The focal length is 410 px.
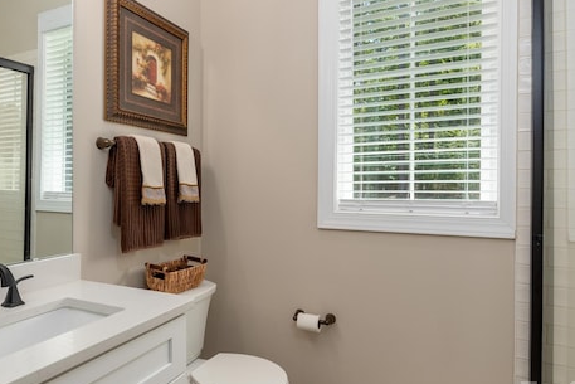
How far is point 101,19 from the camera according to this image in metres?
1.52

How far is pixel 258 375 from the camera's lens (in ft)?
5.12

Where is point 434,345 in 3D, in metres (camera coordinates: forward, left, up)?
(1.75, -0.60, -0.63)

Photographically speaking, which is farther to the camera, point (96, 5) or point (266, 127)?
point (266, 127)

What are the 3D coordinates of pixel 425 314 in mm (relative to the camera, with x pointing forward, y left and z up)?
(1757, -565, -505)

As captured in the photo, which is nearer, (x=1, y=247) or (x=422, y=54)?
(x=1, y=247)

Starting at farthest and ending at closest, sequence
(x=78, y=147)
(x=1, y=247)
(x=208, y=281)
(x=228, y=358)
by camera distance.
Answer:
(x=208, y=281) → (x=228, y=358) → (x=78, y=147) → (x=1, y=247)

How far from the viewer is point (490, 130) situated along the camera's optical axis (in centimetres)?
169

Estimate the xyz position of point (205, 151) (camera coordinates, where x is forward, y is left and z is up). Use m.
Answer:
(2.17, 0.45, 0.22)

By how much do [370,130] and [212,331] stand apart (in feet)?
4.35

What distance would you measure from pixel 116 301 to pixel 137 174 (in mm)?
604

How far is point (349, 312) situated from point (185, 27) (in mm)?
1611

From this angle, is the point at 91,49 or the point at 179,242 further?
the point at 179,242

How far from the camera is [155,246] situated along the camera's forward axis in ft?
5.52

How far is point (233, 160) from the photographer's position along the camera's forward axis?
82.5 inches

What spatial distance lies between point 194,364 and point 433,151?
4.42ft

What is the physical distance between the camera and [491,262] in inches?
65.5

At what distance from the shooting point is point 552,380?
147cm

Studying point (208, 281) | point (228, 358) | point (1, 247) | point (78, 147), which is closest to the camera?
point (1, 247)

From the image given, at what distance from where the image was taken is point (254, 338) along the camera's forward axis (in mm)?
2061

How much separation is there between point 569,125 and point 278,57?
1200mm

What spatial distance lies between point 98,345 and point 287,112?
1.40 meters

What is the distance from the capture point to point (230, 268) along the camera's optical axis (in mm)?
2113
